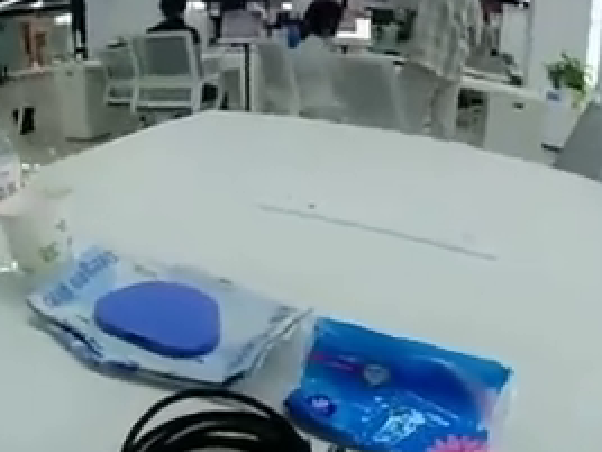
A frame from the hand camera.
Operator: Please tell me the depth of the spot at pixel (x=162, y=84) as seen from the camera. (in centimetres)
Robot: 295.7
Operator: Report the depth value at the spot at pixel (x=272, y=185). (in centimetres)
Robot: 68.5
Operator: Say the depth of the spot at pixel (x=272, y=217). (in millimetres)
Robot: 579
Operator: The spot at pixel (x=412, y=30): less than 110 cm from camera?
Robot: No
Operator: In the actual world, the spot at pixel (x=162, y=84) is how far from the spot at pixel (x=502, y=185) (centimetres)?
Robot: 263.7
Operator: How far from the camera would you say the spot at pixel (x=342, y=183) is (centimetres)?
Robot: 71.8
